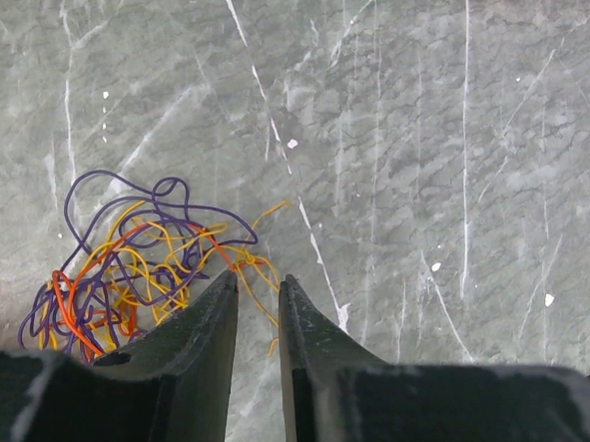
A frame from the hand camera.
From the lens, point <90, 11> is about 27.7 cm away.
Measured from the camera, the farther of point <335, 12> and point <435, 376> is point <335, 12>.
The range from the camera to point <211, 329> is 9.2 cm.
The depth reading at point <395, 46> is 33.4 cm.
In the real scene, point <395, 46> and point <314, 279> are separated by 18.8 cm, point to point.
